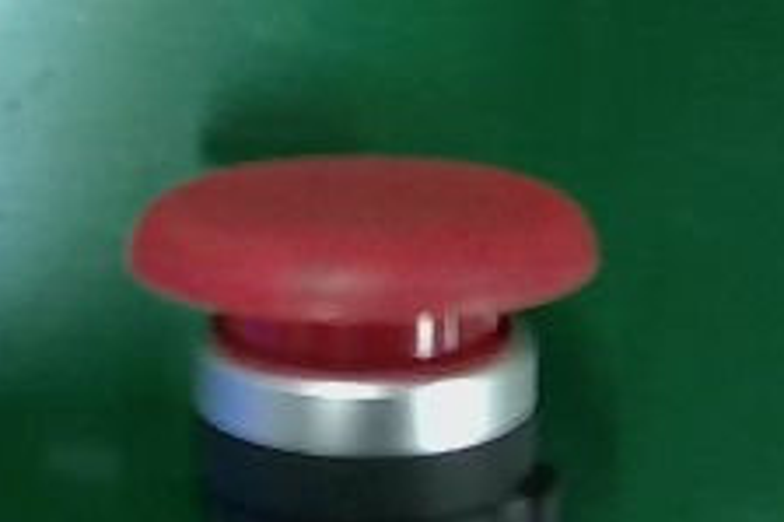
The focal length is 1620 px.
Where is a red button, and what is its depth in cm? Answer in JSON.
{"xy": [334, 264], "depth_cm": 13.5}
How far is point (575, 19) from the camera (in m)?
0.162
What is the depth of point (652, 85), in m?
0.163
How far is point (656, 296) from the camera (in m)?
0.166
